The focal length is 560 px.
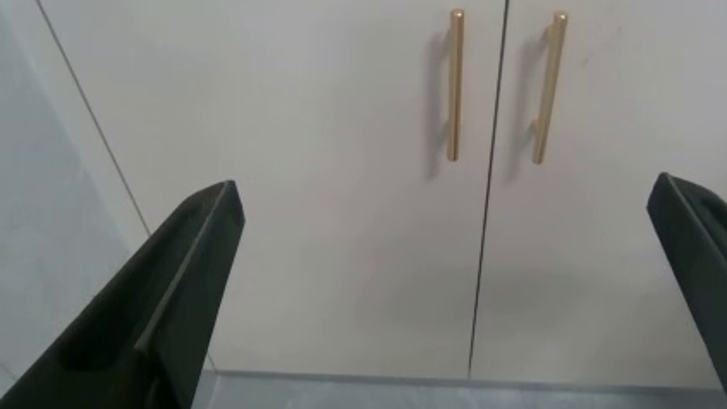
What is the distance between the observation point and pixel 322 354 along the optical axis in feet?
2.603

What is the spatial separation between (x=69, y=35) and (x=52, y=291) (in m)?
0.243

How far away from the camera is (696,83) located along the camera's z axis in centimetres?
44.3

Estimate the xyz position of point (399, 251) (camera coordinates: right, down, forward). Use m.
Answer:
(0.040, 0.054, 0.628)

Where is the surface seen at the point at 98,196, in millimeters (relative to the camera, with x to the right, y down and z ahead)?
(-285, -8, 617)

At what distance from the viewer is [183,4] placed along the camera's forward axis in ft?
1.493

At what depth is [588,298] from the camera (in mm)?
651

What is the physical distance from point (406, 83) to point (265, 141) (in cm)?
15.1

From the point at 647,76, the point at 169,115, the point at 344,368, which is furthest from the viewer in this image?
the point at 344,368

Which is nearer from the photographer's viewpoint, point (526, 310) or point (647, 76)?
point (647, 76)

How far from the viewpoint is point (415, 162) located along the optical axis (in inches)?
21.17

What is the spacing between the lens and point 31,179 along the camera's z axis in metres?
0.523

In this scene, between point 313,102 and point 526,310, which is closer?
point 313,102

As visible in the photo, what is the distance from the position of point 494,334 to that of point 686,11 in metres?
0.457

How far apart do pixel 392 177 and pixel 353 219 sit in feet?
0.245

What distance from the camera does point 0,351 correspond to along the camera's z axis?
0.496 meters

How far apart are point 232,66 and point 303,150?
10.2cm

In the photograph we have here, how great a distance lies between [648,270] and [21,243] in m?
0.638

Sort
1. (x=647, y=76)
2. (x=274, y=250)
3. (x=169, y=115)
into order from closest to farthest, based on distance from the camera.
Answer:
(x=647, y=76), (x=169, y=115), (x=274, y=250)

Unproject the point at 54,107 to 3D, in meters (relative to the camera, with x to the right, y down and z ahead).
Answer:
(-0.292, -0.091, 0.545)

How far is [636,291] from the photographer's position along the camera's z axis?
633 mm

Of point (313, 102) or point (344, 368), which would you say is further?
point (344, 368)

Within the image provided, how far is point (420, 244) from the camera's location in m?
0.618
